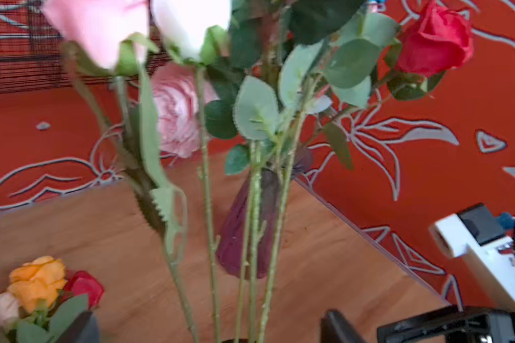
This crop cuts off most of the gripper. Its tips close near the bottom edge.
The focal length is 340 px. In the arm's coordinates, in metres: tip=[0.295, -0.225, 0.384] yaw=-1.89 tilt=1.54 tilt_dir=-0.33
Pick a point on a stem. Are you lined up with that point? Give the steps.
Stem: pixel (200, 70)
Spot straight below the gripper: below the picture
Error right in the picture ~ -0.004 m
Error up in the picture ~ 0.152 m
Picture right, in the arm's axes = (cos(yaw), sin(yaw)) = (cos(-1.89), sin(-1.89)) = (-0.314, -0.949)
Picture up, in the arm's axes = (-sin(yaw), cos(yaw)) = (0.949, -0.314)
Move = error right * picture right + error up * picture up = -0.004 * (-0.314, -0.949) + 0.152 * (0.949, -0.314) = (0.146, -0.044) m
New position = tip + move = (0.295, -0.225) + (0.146, -0.044) = (0.441, -0.269) m
Distance to move = sqrt(0.146**2 + (-0.044)**2) = 0.152 m
Lined up (within 0.02 m)? 0.152 >= 0.02, so no
